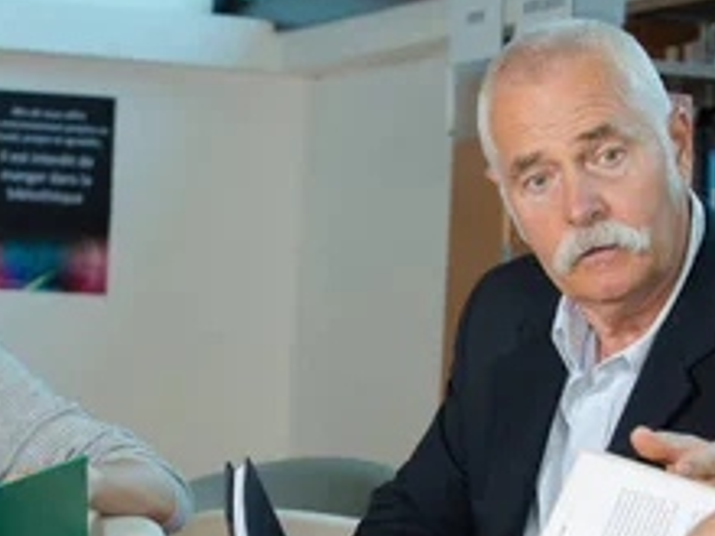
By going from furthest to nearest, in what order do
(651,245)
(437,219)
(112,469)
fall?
1. (437,219)
2. (112,469)
3. (651,245)

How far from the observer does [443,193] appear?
781 cm

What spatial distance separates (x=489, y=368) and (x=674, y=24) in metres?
4.17

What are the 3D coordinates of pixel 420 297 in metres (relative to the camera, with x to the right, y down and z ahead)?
(0.20, 0.09, 7.95)

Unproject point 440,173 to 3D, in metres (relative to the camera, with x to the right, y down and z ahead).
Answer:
(0.26, -0.29, 7.85)

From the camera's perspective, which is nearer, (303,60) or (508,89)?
(508,89)

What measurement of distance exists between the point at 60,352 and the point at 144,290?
1.26 feet

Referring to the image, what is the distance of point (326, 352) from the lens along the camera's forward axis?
8.74 m

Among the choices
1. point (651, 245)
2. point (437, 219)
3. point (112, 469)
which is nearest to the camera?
point (651, 245)

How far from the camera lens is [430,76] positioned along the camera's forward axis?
801 centimetres

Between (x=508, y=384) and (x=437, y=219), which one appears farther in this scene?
(x=437, y=219)

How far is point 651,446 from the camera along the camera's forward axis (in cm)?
219

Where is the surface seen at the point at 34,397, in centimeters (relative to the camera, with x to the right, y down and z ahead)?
(-45, 18, 349)

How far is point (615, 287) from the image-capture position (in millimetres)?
2646

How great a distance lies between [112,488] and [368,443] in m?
4.96

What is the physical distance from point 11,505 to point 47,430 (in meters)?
0.53

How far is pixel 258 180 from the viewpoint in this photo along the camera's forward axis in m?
9.06

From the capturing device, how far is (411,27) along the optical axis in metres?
7.93

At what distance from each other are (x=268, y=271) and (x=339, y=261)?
443 millimetres

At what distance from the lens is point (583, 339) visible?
9.06 feet

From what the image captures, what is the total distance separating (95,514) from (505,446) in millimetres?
775

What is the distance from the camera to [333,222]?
8797mm

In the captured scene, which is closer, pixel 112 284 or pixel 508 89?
pixel 508 89
